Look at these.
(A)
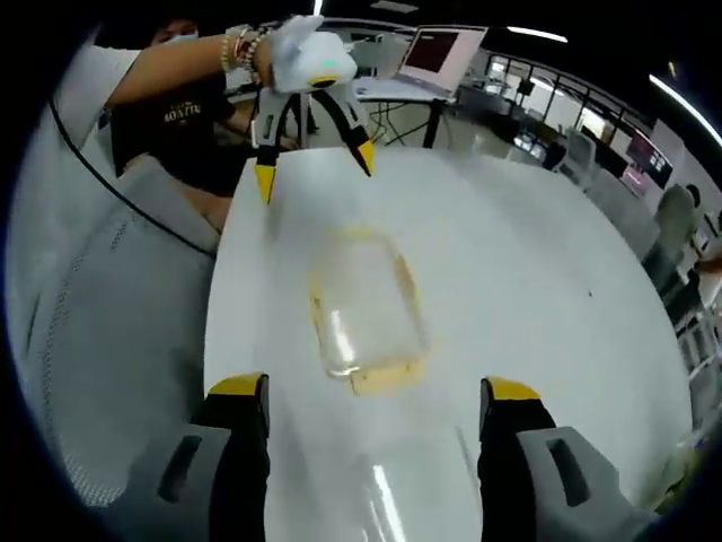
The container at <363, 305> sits 25 centimeters from the camera.
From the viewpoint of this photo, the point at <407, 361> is 22 centimeters away.
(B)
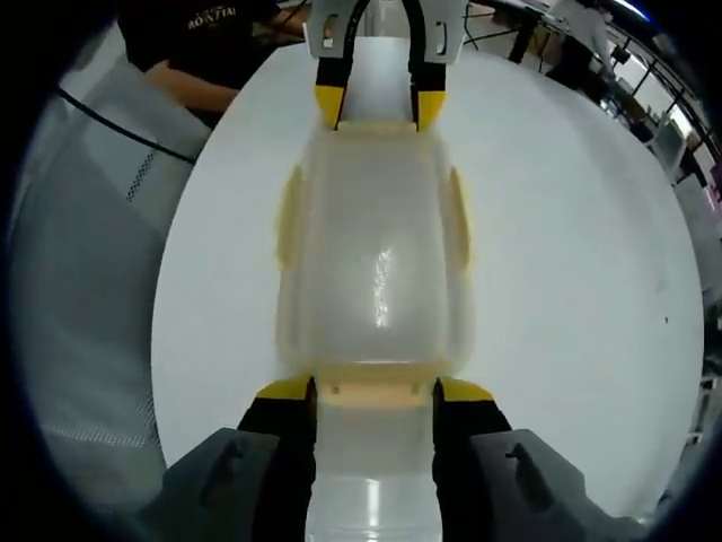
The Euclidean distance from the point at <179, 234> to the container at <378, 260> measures 17 centimeters.
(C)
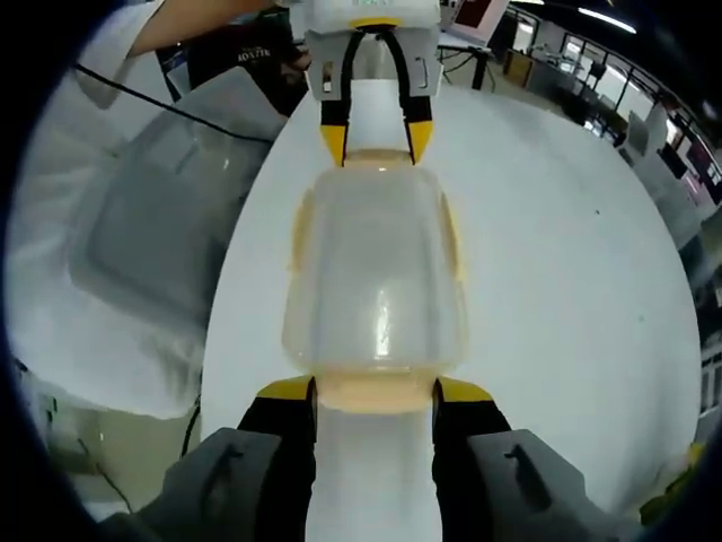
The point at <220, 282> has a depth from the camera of 23 centimeters.
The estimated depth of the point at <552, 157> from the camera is 35 centimeters.
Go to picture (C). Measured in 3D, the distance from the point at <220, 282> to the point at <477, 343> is 27 centimeters.
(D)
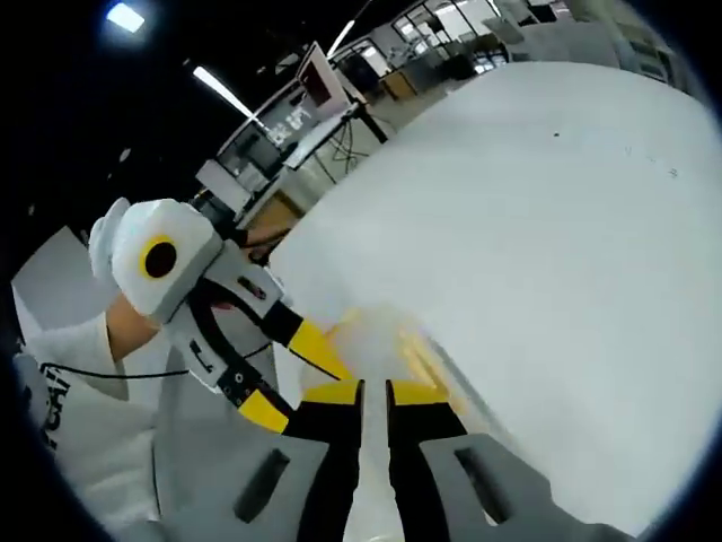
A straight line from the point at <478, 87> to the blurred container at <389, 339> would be 81 centimeters long.
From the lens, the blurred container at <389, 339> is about 25 centimeters away.
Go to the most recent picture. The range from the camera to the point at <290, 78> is 325 centimeters.
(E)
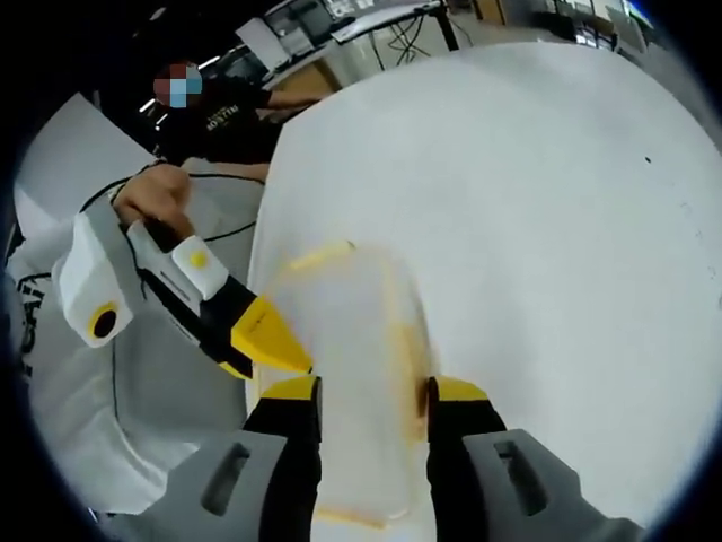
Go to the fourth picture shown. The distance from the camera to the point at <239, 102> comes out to 308 centimeters.
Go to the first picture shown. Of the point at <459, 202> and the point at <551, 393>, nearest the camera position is the point at <551, 393>.
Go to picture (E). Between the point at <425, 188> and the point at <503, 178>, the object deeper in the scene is the point at <425, 188>.
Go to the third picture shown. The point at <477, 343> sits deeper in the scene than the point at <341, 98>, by 5 centimeters.
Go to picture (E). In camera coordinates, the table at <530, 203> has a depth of 18 centimeters.
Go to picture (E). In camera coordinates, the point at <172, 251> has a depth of 9 centimeters.
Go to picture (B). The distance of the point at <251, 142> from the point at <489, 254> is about 22 centimeters.
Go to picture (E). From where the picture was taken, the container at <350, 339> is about 21 centimeters away.
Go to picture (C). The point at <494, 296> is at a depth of 22 centimeters.
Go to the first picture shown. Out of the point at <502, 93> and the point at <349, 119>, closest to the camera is the point at <349, 119>.
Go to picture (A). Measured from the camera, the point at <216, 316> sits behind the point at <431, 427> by 5 centimeters.
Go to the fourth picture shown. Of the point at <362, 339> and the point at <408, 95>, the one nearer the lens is the point at <362, 339>.
